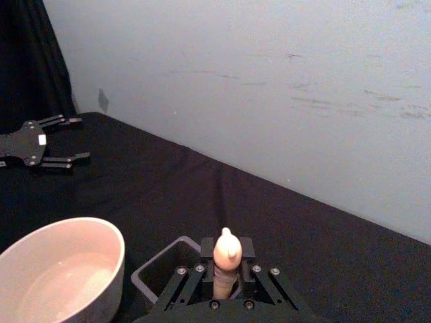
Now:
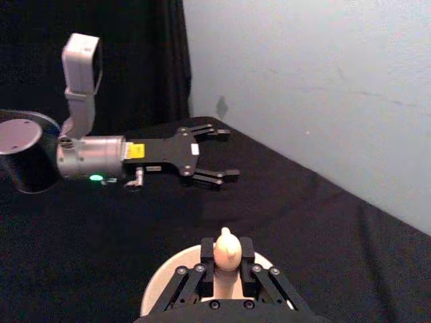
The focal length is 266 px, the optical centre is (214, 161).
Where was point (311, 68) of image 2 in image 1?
[163, 54]
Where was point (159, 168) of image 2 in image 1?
[4, 163]
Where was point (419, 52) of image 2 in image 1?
[229, 33]
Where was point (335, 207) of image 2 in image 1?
[198, 174]
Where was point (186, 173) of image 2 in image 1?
[32, 163]
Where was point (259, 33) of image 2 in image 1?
[116, 24]
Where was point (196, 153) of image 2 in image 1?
[44, 143]
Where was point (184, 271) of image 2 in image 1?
on the gripper
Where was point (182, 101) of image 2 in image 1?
[64, 100]
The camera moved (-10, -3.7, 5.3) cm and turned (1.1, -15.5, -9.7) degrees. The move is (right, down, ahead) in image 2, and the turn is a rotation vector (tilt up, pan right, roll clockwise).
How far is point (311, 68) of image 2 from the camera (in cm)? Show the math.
Match in image 1: (163, 54)
Lens distortion: small
Corrected for the turn = (163, 54) rotated by (-1.1, 15.5, 9.7) degrees = (253, 60)
Shift in x = 253 − 311 = -58 px
Pixels from centre = 253 − 214 = 39 px
Depth = (focal length × move right − pixels from centre × move ahead) / shift = (266 × (-10) − 39 × 5.3) / (-58) = (-2660 − 206.7) / (-58) = -2866.7 / (-58) = 49.4 cm
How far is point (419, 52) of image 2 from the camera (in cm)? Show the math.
Match in image 1: (229, 33)
Lens distortion: small
Corrected for the turn = (229, 33) rotated by (-1.1, 15.5, 9.7) degrees = (326, 42)
Shift in x = 326 − 419 = -93 px
Pixels from centre = 326 − 214 = 112 px
Depth = (focal length × move right − pixels from centre × move ahead) / shift = (266 × (-10) − 112 × 5.3) / (-93) = (-2660 − 593.6) / (-93) = -3253.6 / (-93) = 35.0 cm
